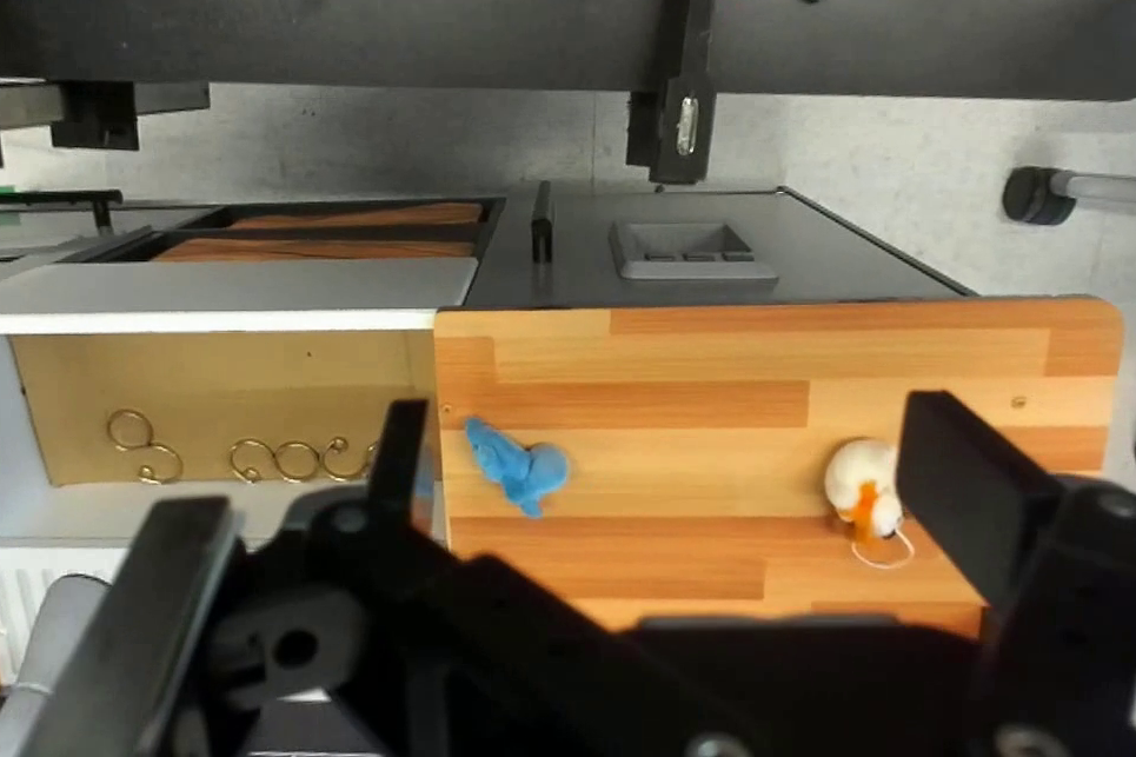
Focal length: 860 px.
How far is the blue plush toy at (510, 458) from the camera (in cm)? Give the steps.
Actual size ≈ 6.5 cm
Endpoints: (465, 426), (553, 490)
Apparent size = sqrt((553 - 465)^2 + (490 - 426)^2) = 109 px
Depth = focal length * actual size / apparent size = 860 * 6.5 / 109 = 51.3 cm
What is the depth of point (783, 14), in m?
0.350
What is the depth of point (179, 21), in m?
0.356
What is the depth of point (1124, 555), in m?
0.103
